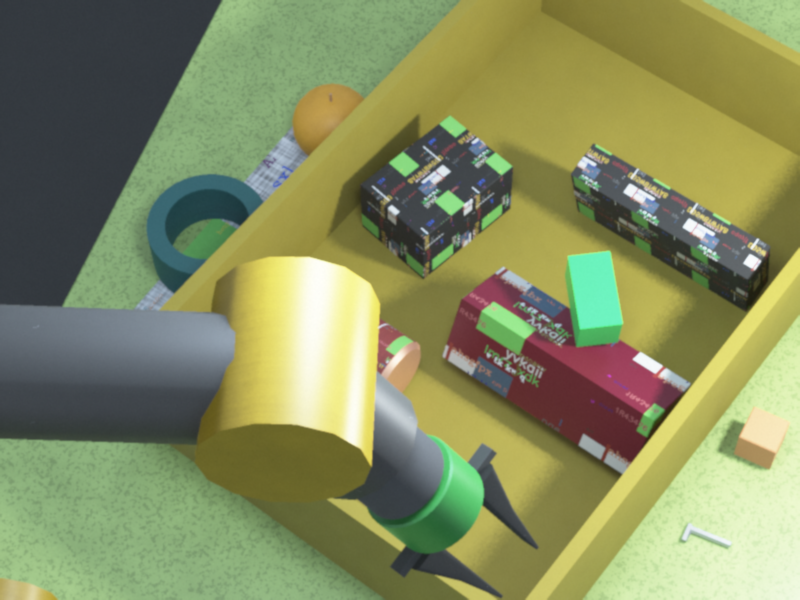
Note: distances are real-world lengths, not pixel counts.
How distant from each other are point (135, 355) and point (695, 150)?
923 mm

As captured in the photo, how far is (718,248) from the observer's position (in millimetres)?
1560

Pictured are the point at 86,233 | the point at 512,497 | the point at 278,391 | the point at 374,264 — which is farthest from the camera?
the point at 86,233

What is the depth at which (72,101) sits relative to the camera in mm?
2584

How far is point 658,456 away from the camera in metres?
1.423

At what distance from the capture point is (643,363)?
59.90 inches

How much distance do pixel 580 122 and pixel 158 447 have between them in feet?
1.682

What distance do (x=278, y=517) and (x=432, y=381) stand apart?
18.6 centimetres

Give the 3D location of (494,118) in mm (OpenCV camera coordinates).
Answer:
(90, -174, 1742)

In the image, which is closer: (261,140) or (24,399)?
(24,399)

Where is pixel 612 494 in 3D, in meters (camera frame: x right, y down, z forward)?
(0.164, 0.150, 1.401)

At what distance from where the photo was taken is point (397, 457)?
0.966 m

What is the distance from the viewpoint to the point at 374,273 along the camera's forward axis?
165.0cm

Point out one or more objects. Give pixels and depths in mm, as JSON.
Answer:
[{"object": "block", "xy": [593, 299], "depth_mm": 1488}]

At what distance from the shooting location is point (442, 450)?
102.0 centimetres

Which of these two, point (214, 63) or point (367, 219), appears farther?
point (214, 63)

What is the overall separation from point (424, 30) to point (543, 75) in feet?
0.427

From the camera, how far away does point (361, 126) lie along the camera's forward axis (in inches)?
63.09
